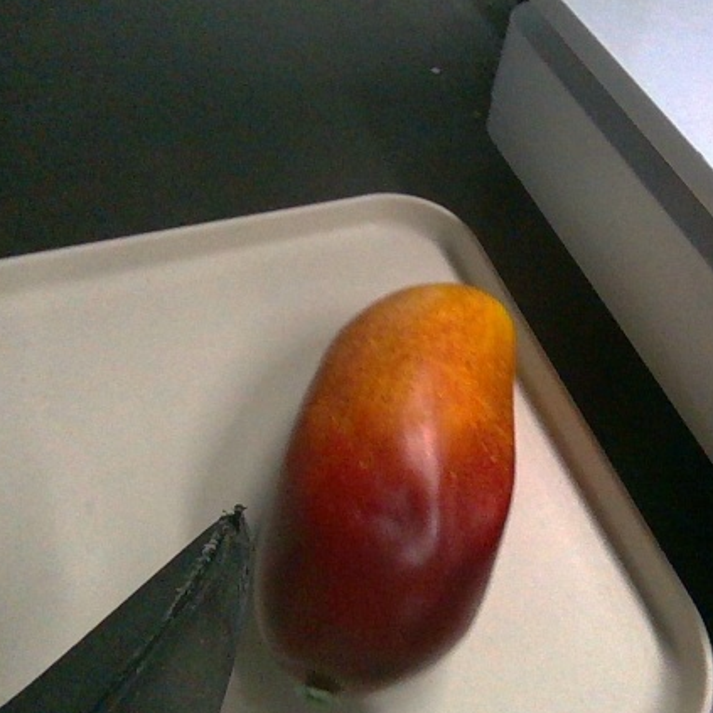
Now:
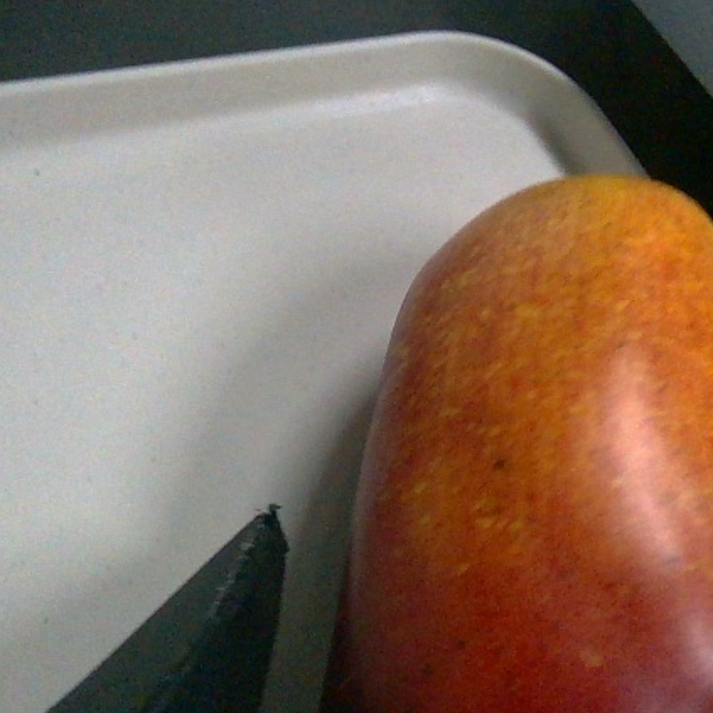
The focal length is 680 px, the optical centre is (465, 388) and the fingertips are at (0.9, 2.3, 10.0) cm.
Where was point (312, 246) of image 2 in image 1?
[298, 319]
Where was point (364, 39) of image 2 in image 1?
[339, 200]
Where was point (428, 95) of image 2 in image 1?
[377, 230]
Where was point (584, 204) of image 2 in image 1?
[416, 297]
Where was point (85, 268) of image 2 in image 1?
[162, 337]
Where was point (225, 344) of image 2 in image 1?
[244, 373]
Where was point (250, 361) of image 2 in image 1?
[261, 380]
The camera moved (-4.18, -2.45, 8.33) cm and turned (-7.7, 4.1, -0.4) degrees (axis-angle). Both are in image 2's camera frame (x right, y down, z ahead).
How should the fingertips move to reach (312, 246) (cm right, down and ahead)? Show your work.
Same point in image 1: (298, 319)
Lens distortion: small
Corrected for the turn = (298, 319) rotated by (7.7, -4.1, 0.4) degrees = (242, 221)
Shift in x = 242 - 312 = -70 px
Pixels from centre = 242 - 465 = -223 px
Depth = (focal length * move right - pixels from centre * move ahead) / shift = (680 * (-4.18) - (-223) * 8.33) / (-70) = (-2842.4 - (-1857.59)) / (-70) = -984.81 / (-70) = 14.1 cm
Right of the camera = (x - centre x) * depth / focal length = (312 - 465) * 14.1 / 680 = -3.2 cm
Down from the camera = (y - centre y) * depth / focal length = (246 - 388) * 14.1 / 680 = -2.9 cm
From the fingertips = (right, down, depth) - fingertips = (-3.2, -2.9, 14.1) - (0.9, 2.3, 10.0) = (-4.1, -5.2, 4.1) cm
Between the fingers? no
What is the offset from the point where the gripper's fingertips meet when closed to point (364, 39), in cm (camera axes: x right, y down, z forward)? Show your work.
Same point in image 1: (339, 200)
Lens distortion: small
Corrected for the turn = (339, 200) rotated by (7.7, -4.1, 0.4) degrees = (282, 92)
Shift in x = 282 - 364 = -82 px
Pixels from centre = 282 - 465 = -183 px
Depth = (focal length * move right - pixels from centre * move ahead) / shift = (680 * (-4.18) - (-183) * 8.33) / (-82) = (-2842.4 - (-1524.39)) / (-82) = -1318.01 / (-82) = 16.1 cm
Right of the camera = (x - centre x) * depth / focal length = (364 - 465) * 16.1 / 680 = -2.4 cm
Down from the camera = (y - centre y) * depth / focal length = (39 - 388) * 16.1 / 680 = -8.3 cm
From the fingertips = (right, down, depth) - fingertips = (-2.4, -8.3, 16.1) - (0.9, 2.3, 10.0) = (-3.3, -10.6, 6.1) cm
Between the fingers? no
